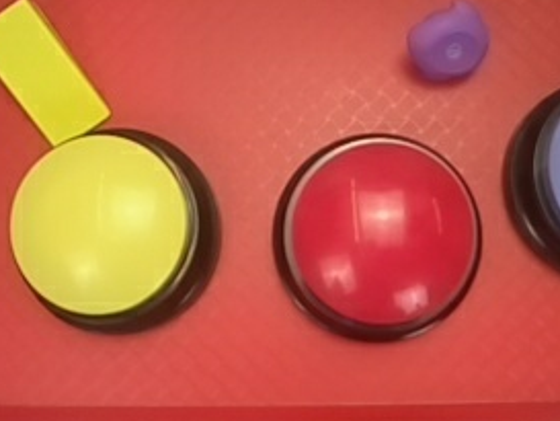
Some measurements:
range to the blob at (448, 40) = 28.6 cm
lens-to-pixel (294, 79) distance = 30.8 cm
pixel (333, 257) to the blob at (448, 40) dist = 10.6 cm
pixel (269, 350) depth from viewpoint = 28.9 cm
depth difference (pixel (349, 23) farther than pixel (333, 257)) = 4.7 cm
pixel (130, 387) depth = 29.1 cm
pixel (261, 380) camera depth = 28.8 cm
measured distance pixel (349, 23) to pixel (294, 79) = 3.6 cm
